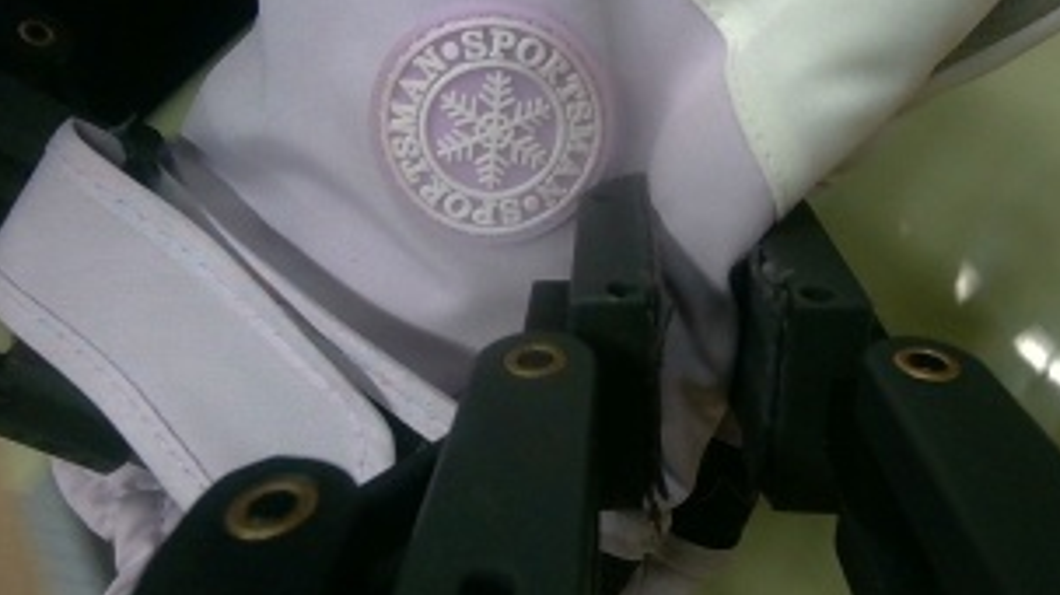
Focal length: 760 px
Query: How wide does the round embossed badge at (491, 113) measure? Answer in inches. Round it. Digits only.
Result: 1
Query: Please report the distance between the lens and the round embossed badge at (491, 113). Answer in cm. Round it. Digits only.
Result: 10
